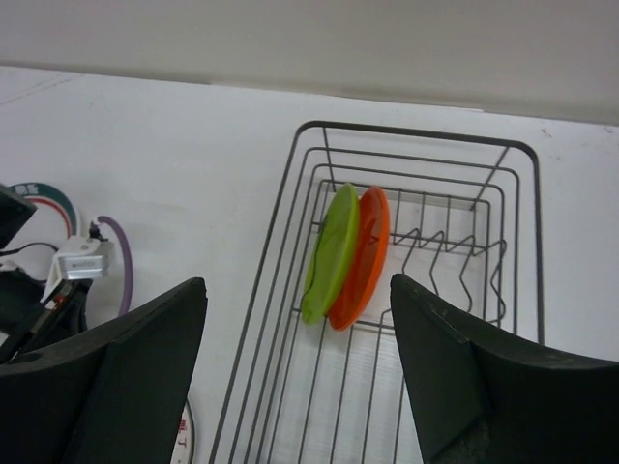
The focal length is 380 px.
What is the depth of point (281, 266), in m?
0.475
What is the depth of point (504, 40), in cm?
44.0
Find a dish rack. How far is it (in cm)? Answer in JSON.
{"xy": [316, 395], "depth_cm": 41.2}
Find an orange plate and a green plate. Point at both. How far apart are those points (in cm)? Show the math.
Orange plate: pixel (362, 279), depth ~ 33.5 cm
Green plate: pixel (336, 242), depth ~ 36.4 cm
Difference across the image ~ 3.9 cm
Depth difference = 36.4 - 33.5 = 2.9 cm
Straight-line distance = sqrt(difference across the image**2 + depth difference**2) = sqrt(3.9**2 + 2.9**2) = 4.9 cm
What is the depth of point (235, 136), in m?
0.563
